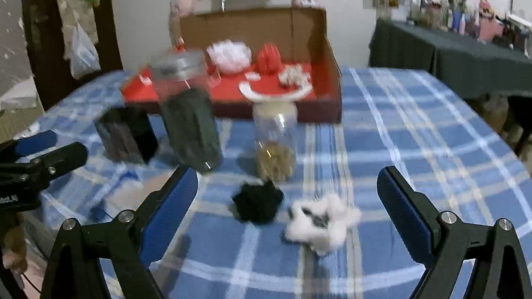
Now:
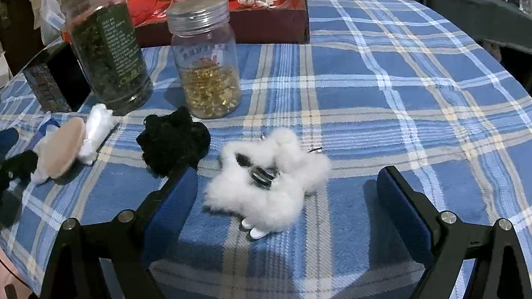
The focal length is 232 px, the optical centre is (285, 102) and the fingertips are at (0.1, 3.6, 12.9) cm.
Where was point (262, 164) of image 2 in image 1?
[318, 214]
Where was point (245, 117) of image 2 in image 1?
[302, 183]
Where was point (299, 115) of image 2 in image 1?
[339, 181]
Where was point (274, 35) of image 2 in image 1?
[315, 118]
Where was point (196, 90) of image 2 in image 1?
[268, 164]
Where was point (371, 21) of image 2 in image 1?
[387, 99]
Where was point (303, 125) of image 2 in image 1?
[342, 189]
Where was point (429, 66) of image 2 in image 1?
[430, 139]
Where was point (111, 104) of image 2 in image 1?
[193, 167]
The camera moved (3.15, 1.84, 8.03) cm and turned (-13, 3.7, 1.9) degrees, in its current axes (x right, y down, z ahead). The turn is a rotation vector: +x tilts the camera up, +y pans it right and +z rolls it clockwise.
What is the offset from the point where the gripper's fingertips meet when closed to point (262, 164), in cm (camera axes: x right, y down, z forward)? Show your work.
Match in image 1: (318, 214)
Lens distortion: too large to triangulate
Depth ≈ 12.2 cm
Right of the camera = (x - centre x) * depth / focal length = (262 - 285) * 12.2 / 232 = -1.2 cm
Down from the camera = (y - centre y) * depth / focal length = (164 - 102) * 12.2 / 232 = 3.3 cm
Offset = (right, down, depth) - fingertips = (-1.2, 3.3, 12.2) - (0.1, 3.6, 12.9) = (-1.3, -0.3, -0.7) cm
Is that point where the fingertips would close? yes
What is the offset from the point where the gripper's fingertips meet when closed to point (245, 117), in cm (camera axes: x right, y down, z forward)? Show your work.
Match in image 1: (302, 183)
Lens distortion: small
With the camera's turn undone = (302, 183) rotated by (13, -3.7, -1.9) degrees = (288, 127)
Shift in x = 288 - 245 = 43 px
Pixels from centre = 288 - 285 = 3 px
Depth = (focal length * move right - pixels from centre * move ahead) / shift = (232 * 3.15 - 3 * 8.03) / 43 = (730.8 - 24.09) / 43 = 706.71 / 43 = 16.4 cm
Right of the camera = (x - centre x) * depth / focal length = (245 - 285) * 16.4 / 232 = -2.8 cm
Down from the camera = (y - centre y) * depth / focal length = (117 - 102) * 16.4 / 232 = 1.1 cm
Offset = (right, down, depth) - fingertips = (-2.8, 1.1, 16.4) - (0.1, 3.6, 12.9) = (-2.9, -2.5, 3.5) cm
Is that point where the fingertips would close? no
